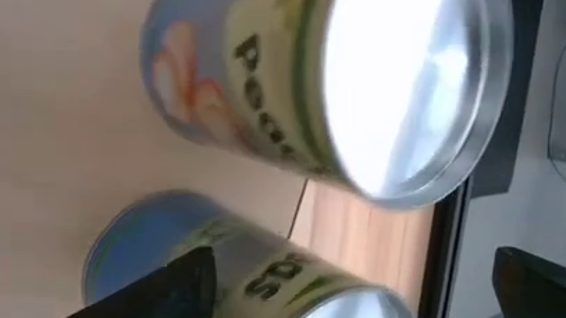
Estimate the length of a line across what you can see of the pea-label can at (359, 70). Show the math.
True span ~ 12.4 cm
Edges: (142, 70), (508, 70)
Span in pixels = 508 - 142 = 366 px
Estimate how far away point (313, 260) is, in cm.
12.7
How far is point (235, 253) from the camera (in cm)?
13.0
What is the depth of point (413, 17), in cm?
10.5
